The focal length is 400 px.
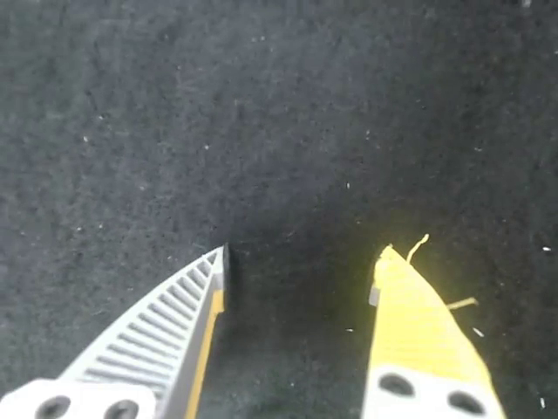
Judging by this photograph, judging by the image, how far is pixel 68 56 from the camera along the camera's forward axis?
4.22 inches

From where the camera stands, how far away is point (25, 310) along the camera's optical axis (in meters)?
0.12

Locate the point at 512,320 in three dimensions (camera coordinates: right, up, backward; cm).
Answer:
(7.8, -3.7, -12.7)

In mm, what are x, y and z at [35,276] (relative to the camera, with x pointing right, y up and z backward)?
(-71, -22, -120)

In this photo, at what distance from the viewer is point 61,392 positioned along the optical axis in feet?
0.23

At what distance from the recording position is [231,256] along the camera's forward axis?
12.1 cm

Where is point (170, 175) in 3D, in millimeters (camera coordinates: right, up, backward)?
(-28, 8, -115)

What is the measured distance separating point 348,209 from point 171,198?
0.172 feet

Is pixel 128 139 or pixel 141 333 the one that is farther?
pixel 128 139

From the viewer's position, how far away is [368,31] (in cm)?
10.8

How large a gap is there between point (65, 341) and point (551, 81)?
0.16 m

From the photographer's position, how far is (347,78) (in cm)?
11.0

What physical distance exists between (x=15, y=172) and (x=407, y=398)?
115 mm

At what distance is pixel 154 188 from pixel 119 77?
3.2 centimetres

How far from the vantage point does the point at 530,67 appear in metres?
0.11

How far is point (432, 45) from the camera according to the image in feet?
0.36

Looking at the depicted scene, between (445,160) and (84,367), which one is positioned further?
(445,160)

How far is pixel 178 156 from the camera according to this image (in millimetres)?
114

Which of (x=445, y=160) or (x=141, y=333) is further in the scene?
(x=445, y=160)

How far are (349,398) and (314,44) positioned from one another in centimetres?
11.1

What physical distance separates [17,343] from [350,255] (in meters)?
0.11
